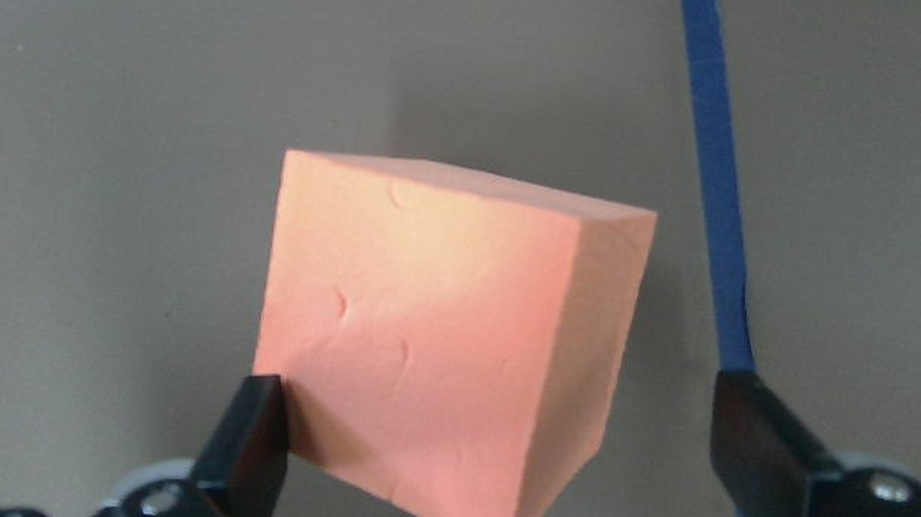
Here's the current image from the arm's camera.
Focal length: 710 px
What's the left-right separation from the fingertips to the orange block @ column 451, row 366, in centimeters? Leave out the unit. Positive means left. 1.0
